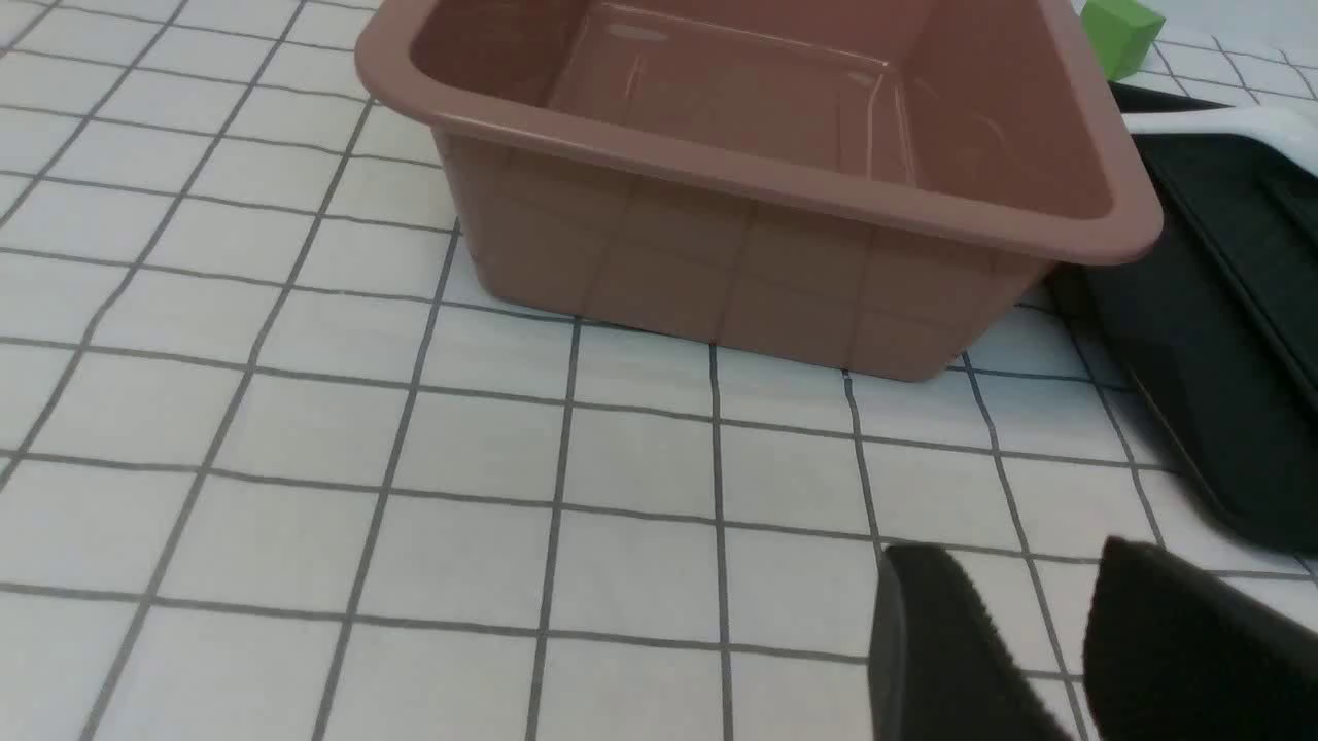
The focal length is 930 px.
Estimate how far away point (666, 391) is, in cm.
30.4
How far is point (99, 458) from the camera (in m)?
0.25
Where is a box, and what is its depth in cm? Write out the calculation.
Position in the image: (741, 268)
Edge pixels: (451, 190), (1153, 190)
Span in the image = 1153 - 451 = 702 px
True span ~ 20.4 cm
Depth = focal length * true span / span in the image = 930 * 20.4 / 702 = 27.0 cm
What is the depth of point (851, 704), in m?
0.24
